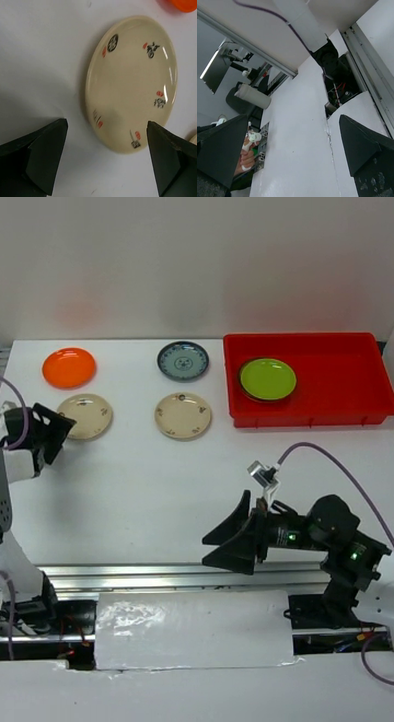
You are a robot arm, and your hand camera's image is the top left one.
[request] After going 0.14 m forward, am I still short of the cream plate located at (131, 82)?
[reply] no
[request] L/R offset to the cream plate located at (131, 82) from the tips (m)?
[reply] For the cream plate located at (131, 82): 0.028 m right.
